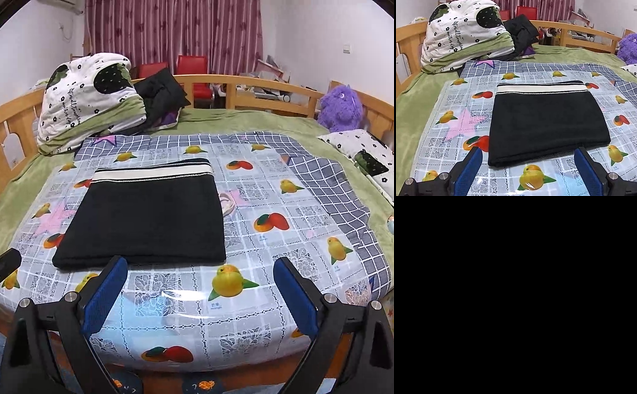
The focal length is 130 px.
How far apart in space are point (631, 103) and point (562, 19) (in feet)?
7.740

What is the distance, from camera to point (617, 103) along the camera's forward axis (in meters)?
0.471

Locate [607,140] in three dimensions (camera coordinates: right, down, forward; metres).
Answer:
(0.253, 0.115, 0.298)

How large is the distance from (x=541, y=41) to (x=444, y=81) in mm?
1570

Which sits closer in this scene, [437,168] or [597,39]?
[437,168]

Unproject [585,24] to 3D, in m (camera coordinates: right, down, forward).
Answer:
(1.108, -1.256, 1.780)

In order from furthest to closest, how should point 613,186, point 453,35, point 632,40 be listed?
point 632,40, point 453,35, point 613,186

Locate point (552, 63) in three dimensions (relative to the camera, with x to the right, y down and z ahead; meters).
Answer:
(0.222, -0.223, 0.811)

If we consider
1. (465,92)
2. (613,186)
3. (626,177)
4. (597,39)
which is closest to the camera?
(613,186)

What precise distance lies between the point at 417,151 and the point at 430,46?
2.351 feet

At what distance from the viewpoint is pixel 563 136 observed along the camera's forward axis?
0.989 feet

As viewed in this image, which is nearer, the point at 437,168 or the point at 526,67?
the point at 437,168

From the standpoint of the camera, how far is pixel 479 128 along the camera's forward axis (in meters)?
0.373

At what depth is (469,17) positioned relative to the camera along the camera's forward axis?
667mm

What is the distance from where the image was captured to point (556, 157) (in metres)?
0.289

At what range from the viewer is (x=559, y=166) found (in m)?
0.265

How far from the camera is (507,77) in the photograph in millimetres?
624

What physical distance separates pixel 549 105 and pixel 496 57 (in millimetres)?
515

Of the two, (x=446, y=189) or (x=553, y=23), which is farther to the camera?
(x=553, y=23)

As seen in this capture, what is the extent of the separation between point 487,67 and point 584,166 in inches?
28.35

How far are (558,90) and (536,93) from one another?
0.076 meters

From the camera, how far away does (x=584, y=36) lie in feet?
6.454

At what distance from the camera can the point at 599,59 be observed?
40.36 inches
